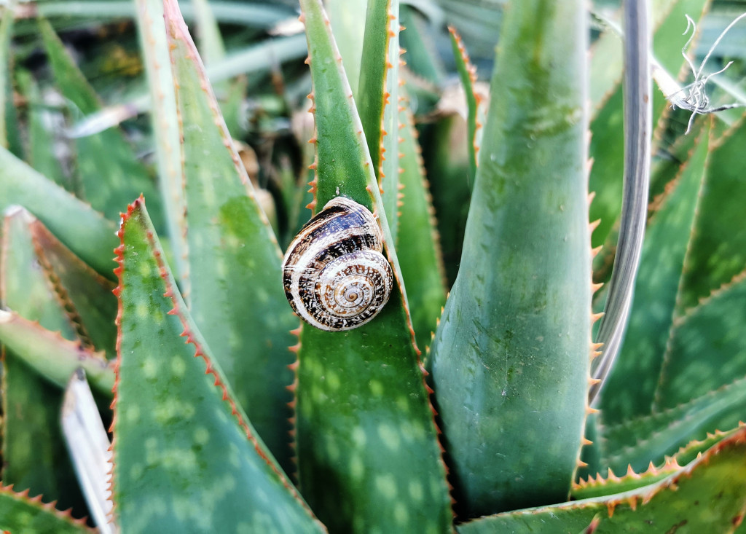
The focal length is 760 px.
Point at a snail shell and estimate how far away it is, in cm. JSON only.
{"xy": [337, 269], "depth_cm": 17.7}
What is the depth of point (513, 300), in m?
0.135
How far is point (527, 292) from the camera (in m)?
0.134
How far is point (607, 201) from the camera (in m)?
0.218
